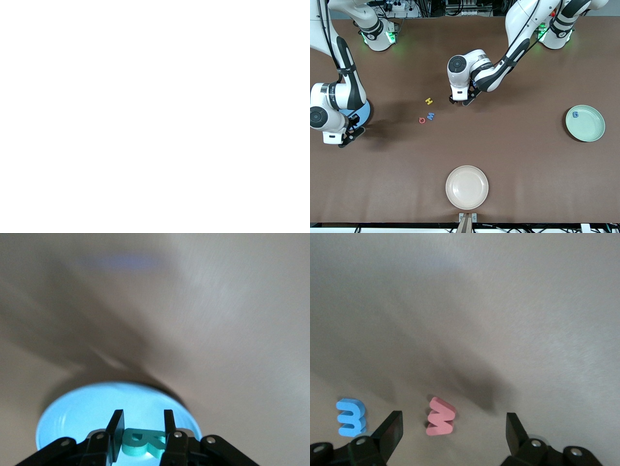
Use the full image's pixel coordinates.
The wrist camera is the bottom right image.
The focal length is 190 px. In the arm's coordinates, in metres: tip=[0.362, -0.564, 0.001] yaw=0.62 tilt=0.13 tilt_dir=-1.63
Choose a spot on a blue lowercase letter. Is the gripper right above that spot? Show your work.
Blue lowercase letter: at (351, 418)
Going straight down, the gripper lands at: (456, 417)
Gap right in the image ≈ -0.099 m
Gap up in the image ≈ -0.001 m
Image right, in the arm's axes = (cos(yaw), sin(yaw)) = (cos(0.62), sin(0.62)) = (0.814, 0.581)
Image up, in the arm's axes = (-sin(yaw), cos(yaw)) = (-0.581, 0.814)
Move = gap right * image right + gap up * image up = -0.099 * (0.814, 0.581) + (-0.001) * (-0.581, 0.814) = (-0.080, -0.058) m
Target = tip + move = (0.362, -0.564) + (-0.080, -0.058) = (0.282, -0.622) m
Distance to move = sqrt((-0.080)^2 + (-0.058)^2) = 0.099 m
Lined up (within 0.02 m)? 0.099 >= 0.02, so no
